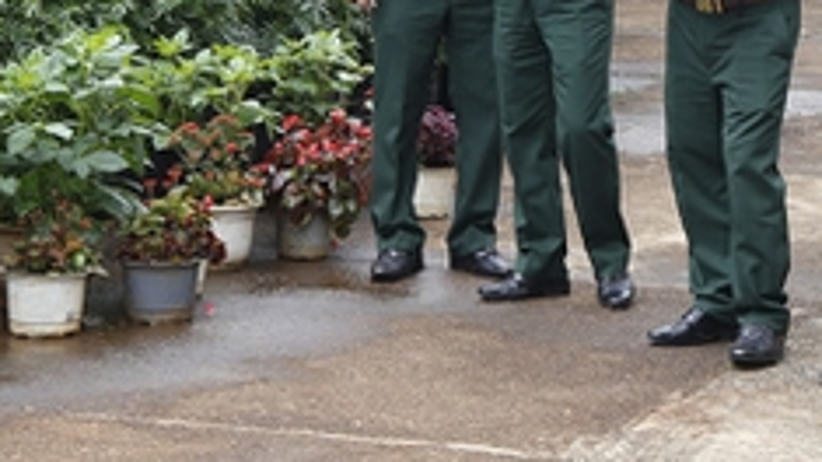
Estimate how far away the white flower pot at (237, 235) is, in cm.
810.9
